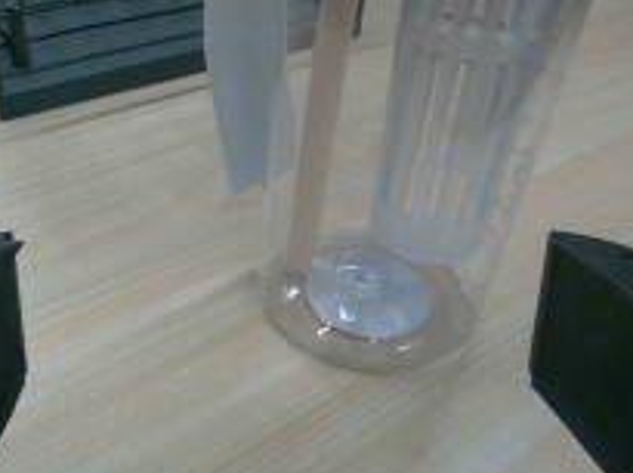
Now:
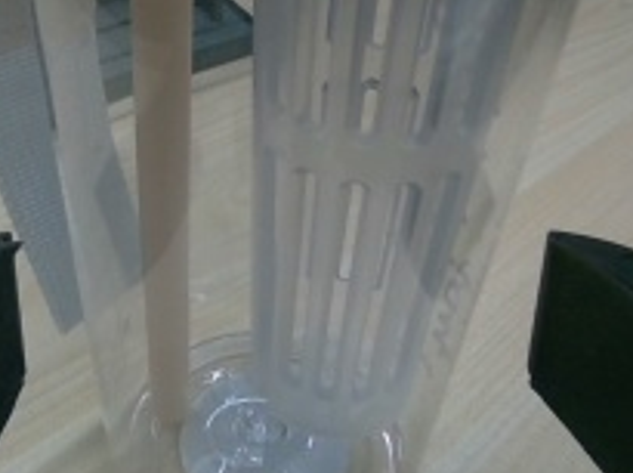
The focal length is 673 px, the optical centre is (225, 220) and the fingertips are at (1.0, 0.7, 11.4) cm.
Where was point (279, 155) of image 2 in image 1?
[419, 51]
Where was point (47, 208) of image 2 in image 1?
[250, 98]
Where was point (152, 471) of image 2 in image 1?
[286, 303]
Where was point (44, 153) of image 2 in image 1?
[255, 57]
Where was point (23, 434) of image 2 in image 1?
[191, 275]
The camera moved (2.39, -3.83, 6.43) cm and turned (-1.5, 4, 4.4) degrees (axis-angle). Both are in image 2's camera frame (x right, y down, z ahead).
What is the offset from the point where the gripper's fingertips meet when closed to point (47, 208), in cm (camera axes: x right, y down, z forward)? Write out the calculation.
Same point in image 1: (250, 98)
Lens distortion: small
Corrected for the turn = (250, 98) rotated by (1.5, -4, -4.4) degrees = (193, 80)
Parallax in x = 193 − 47 = 146 px
Pixels from centre = 193 − 225 = -32 px
Depth = (focal length × move right − pixels from centre × move ahead) / parallax = (673 × 2.39 − (-32) × 6.43) / 146 = (1608.47 − (-205.76)) / 146 = 1814.23 / 146 = 12.4 cm
Right of the camera = (x − centre x) × depth / focal length = (47 − 225) × 12.4 / 673 = -3.3 cm
Down from the camera = (y − centre y) × depth / focal length = (208 − 220) × 12.4 / 673 = -0.2 cm
Offset = (right, down, depth) − fingertips = (-3.3, -0.2, 12.4) − (1.0, 0.7, 11.4) = (-4.3, -0.9, 1.0) cm
Is that point where the fingertips would close? maybe
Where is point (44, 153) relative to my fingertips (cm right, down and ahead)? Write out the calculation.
Same point in image 1: (255, 57)
Lens distortion: small
Corrected for the turn = (255, 57) rotated by (1.5, -4, -4.4) degrees = (195, 38)
Parallax in x = 195 − 44 = 151 px
Pixels from centre = 195 − 225 = -30 px
Depth = (focal length × move right − pixels from centre × move ahead) / parallax = (673 × 2.39 − (-30) × 6.43) / 151 = (1608.47 − (-192.9)) / 151 = 1801.37 / 151 = 11.9 cm
Right of the camera = (x − centre x) × depth / focal length = (44 − 225) × 11.9 / 673 = -3.2 cm
Down from the camera = (y − centre y) × depth / focal length = (153 − 220) × 11.9 / 673 = -1.2 cm
Offset = (right, down, depth) − fingertips = (-3.2, -1.2, 11.9) − (1.0, 0.7, 11.4) = (-4.2, -1.9, 0.5) cm
Is that point where the fingertips would close? maybe
